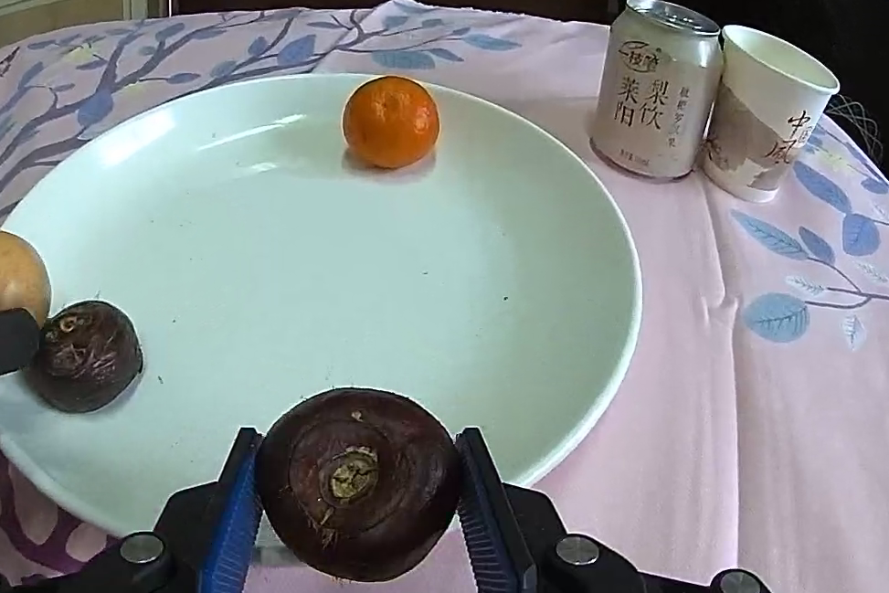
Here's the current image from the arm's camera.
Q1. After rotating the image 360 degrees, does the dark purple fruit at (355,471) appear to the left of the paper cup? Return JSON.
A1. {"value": "yes"}

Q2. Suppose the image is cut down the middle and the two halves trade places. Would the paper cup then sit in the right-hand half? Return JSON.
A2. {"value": "no"}

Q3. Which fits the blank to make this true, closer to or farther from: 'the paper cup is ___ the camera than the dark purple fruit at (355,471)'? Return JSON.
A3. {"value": "farther from"}

